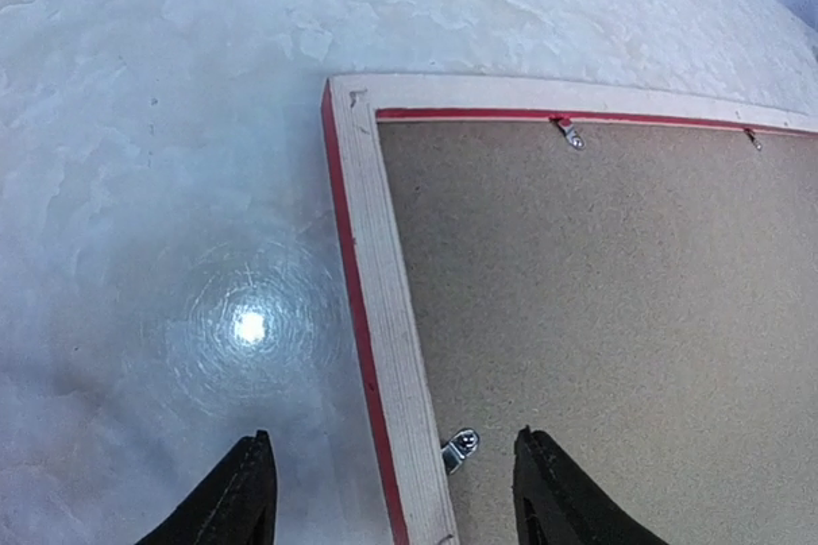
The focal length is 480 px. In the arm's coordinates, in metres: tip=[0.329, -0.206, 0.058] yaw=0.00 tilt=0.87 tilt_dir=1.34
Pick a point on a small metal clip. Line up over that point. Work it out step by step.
Small metal clip: pixel (462, 444)
Spot straight below the gripper: (350, 441)
Offset right in the picture ≈ 0.033 m
Offset up in the picture ≈ -0.002 m
Picture right, in the arm's axes = (cos(yaw), sin(yaw)) = (cos(0.00), sin(0.00)) = (1.000, 0.000)
Picture up, in the arm's axes = (-sin(yaw), cos(yaw)) = (0.000, 1.000)
Move = offset right × picture right + offset up × picture up = 0.033 × (1.000, 0.000) + (-0.002) × (0.000, 1.000) = (0.033, -0.002) m
Target = tip + move = (0.329, -0.206) + (0.033, -0.002) = (0.362, -0.208) m
Length of the move = √(0.033² + (-0.002)²) = 0.033 m
Lined up before the move (within 0.02 m)? 0.033 ≥ 0.02, so no
